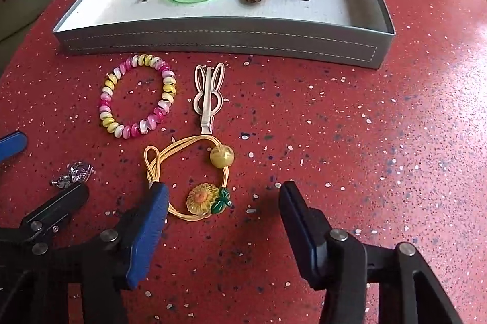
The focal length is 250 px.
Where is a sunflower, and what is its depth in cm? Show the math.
Location: (201, 198)
Edge pixels: (193, 214), (209, 183)
Apparent size = √((209 - 193)² + (214 - 183)²) = 35 px
Real size ≈ 1.9 cm
Distance from the camera = focal length × real size / apparent size = 250 × 1.9 / 35 = 13.6 cm
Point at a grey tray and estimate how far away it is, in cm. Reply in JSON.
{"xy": [223, 29], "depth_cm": 15.7}
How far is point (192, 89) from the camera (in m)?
0.171
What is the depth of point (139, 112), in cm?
16.9
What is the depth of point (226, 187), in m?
0.136
